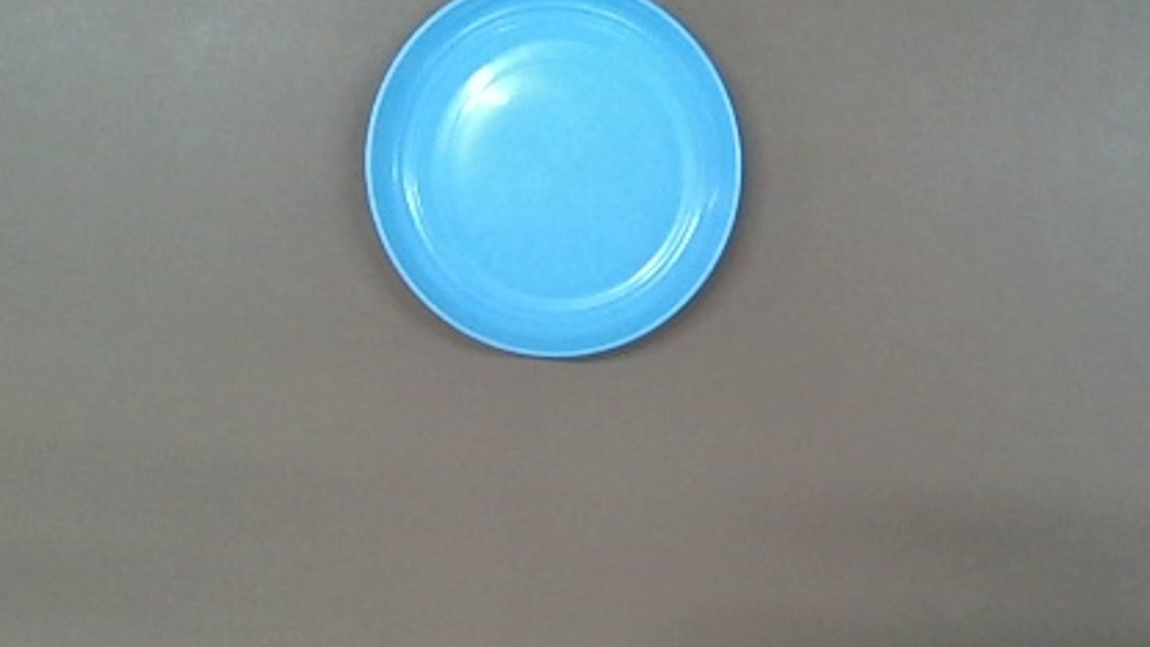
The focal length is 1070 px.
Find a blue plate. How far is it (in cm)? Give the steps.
Position in the image: (554, 150)
Edge pixels: (420, 30), (687, 298)
Size in pixels = sqrt((687 - 420)^2 + (298 - 30)^2) = 378 px
True size: about 19.8 cm
Depth = focal length * true size / size in pixels = 1070 * 19.8 / 378 = 56.0 cm
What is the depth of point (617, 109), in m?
0.57
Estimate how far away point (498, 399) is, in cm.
61.3
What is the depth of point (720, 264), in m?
0.60
